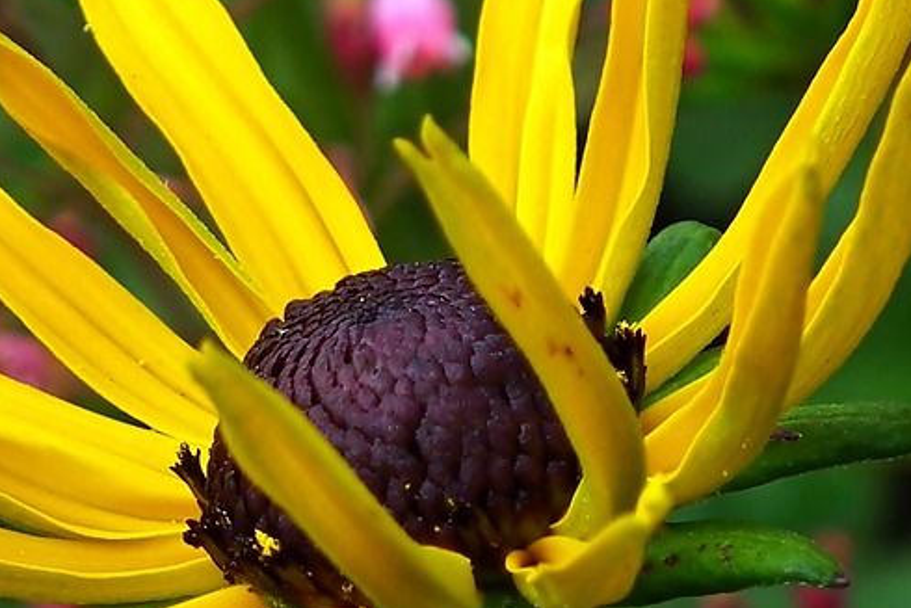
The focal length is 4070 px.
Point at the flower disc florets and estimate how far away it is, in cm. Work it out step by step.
Position in the image: (396, 428)
Edges: (186, 534), (601, 324)
Apparent size = √((601 − 186)² + (534 − 324)²) = 465 px
Real size ≈ 1.9 cm
Depth = focal length × real size ÷ apparent size = 4070 × 1.9 ÷ 465 = 16.6 cm
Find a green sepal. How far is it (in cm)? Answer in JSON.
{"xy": [726, 562], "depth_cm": 14.9}
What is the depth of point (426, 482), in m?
0.17
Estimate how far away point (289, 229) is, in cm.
18.6
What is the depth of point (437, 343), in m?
0.17
